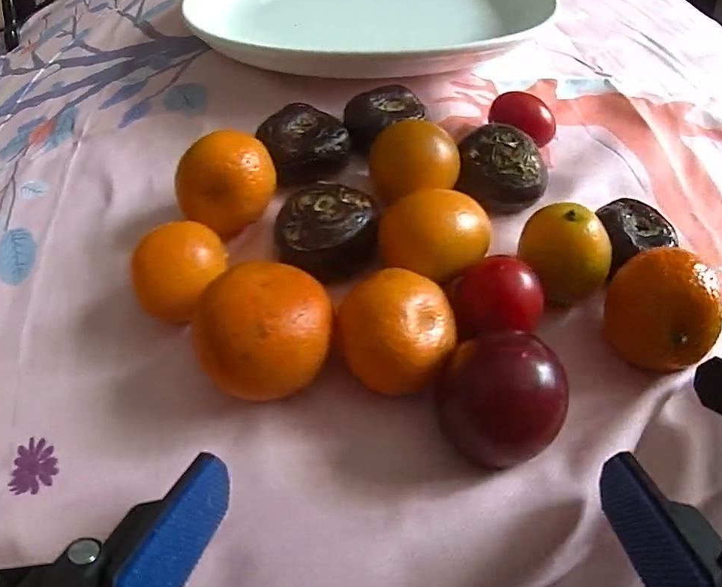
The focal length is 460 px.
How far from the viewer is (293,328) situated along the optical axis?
125 mm

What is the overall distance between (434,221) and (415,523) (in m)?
0.09

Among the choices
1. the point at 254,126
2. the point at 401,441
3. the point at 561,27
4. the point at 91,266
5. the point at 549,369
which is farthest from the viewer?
the point at 561,27

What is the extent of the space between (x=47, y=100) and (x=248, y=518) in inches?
12.85

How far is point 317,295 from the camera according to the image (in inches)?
5.31

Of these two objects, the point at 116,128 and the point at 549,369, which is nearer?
the point at 549,369

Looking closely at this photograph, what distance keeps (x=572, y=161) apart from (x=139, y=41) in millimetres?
318

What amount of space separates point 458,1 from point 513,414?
1.019 ft

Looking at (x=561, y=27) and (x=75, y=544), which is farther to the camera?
(x=561, y=27)

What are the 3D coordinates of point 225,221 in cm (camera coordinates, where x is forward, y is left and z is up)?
(16.9, 5.2, 2.8)

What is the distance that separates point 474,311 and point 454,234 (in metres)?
0.03

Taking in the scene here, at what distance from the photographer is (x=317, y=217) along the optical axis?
16.2 cm

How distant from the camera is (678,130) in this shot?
0.22 m

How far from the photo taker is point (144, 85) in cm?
25.2

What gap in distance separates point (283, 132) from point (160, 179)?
0.07 m

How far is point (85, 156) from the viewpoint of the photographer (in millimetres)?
220

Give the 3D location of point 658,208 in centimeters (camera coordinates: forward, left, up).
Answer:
(18.9, -14.3, 4.4)

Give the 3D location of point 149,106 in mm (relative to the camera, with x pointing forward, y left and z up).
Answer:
(239, 128, 112)

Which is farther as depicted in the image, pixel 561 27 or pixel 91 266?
pixel 561 27

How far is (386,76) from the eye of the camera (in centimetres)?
21.9

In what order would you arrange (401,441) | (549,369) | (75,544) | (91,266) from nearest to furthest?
(75,544)
(549,369)
(401,441)
(91,266)

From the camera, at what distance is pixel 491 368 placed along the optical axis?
0.12 metres

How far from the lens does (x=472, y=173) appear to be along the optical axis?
0.589ft
